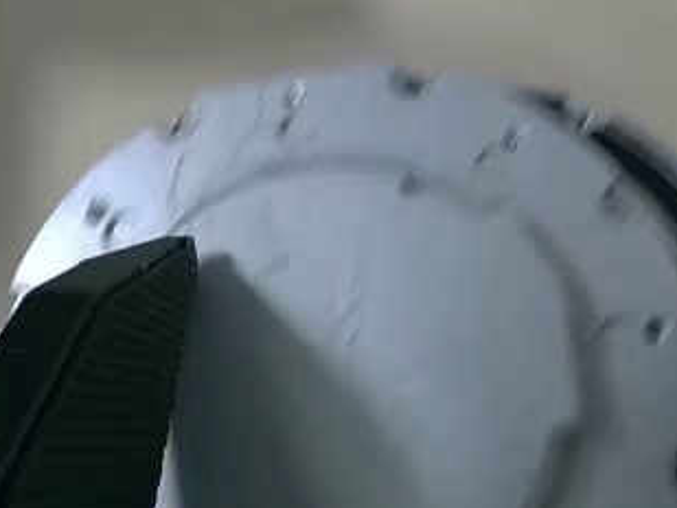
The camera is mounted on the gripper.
Input: Camera-to-lid seen at (x=395, y=393) range? [inches]
Output: The camera is 3.5 in from the lid seen at (x=395, y=393).
Input: Checking: how far is the surface at (x=121, y=449) from my camera right now? [inches]
Output: 3.1 in from the camera.
Input: What's the distance between the surface at (x=117, y=292) and the lid seen at (x=395, y=393)? [inches]
Output: My estimate is 1.2 in.
Input: Has the surface at (x=117, y=292) got more than 6.1 in of space between it and the camera? Write 1 for yes and 0 for no.
Output: 0
Input: From this vantage point, how far off is the surface at (x=303, y=106)? [inches]
Output: Somewhere near 4.2 in.
Input: depth check: the surface at (x=279, y=149) beyond the surface at (x=119, y=331)? Write 1 for yes and 0 for no.
Output: 1
